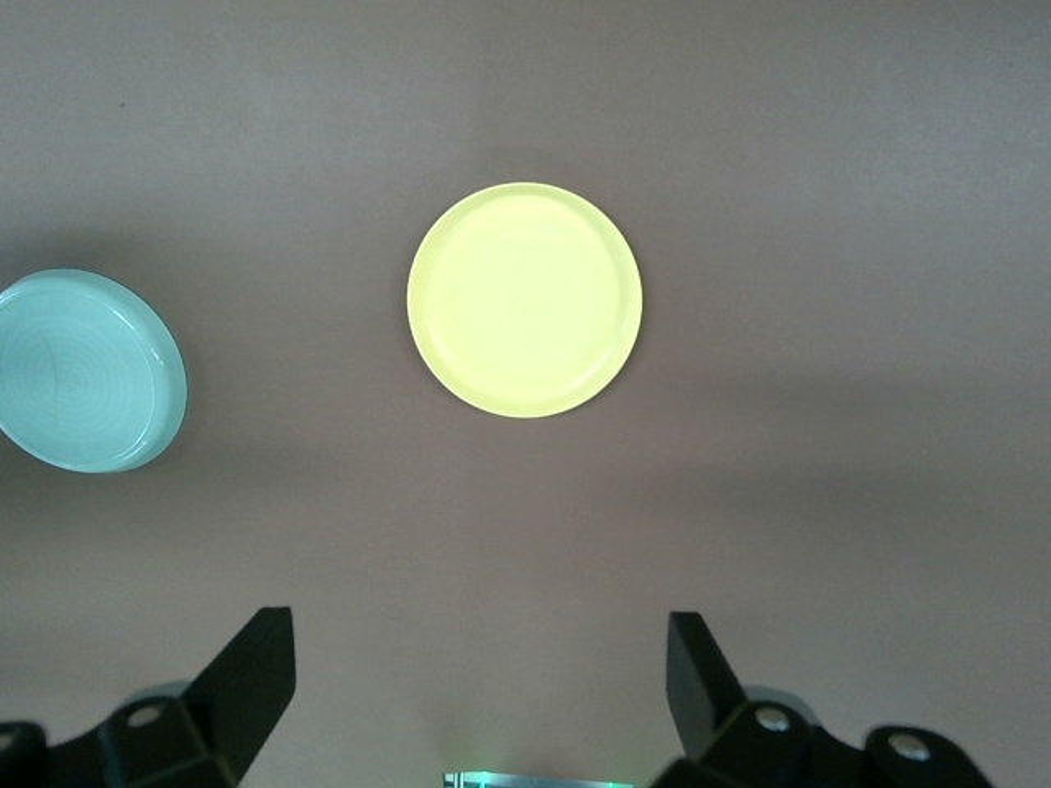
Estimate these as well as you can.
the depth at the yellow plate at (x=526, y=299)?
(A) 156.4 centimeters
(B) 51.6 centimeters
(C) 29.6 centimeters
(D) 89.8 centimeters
B

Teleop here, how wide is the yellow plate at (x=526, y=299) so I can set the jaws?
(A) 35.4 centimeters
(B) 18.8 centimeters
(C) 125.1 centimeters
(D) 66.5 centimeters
B

